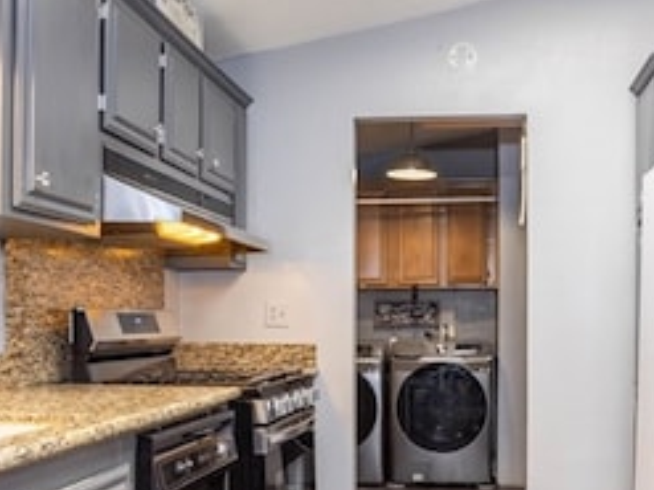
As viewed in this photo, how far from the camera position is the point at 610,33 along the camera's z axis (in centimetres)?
365

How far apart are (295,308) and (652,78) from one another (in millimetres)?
1833

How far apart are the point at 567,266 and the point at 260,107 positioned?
1607mm

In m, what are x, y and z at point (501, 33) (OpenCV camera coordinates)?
(0.81, -0.95, 3.74)

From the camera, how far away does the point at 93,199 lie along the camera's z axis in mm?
2280

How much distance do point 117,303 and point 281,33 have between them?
1.42 m

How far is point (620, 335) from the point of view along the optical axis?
348 cm

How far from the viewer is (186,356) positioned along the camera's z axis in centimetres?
378

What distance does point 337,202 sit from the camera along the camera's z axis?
12.3 ft

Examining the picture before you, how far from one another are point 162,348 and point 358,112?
4.61 ft

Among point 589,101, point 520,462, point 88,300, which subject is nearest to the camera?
point 88,300

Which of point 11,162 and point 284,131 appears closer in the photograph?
point 11,162

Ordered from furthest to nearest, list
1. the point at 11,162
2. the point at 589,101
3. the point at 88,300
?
the point at 589,101 > the point at 88,300 > the point at 11,162

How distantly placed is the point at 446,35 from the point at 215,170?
129cm

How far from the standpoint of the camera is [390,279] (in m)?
5.76

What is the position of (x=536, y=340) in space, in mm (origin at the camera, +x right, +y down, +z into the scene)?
(957, 440, 3559)

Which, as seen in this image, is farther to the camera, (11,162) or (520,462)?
(520,462)

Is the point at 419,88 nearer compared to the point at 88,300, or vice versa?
the point at 88,300

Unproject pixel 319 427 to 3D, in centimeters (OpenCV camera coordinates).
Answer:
(-3, 85, 363)

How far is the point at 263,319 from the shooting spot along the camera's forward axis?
3.75 m

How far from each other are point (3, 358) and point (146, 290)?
3.53 ft

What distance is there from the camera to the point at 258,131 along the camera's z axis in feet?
12.7

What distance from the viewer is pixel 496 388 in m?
5.38
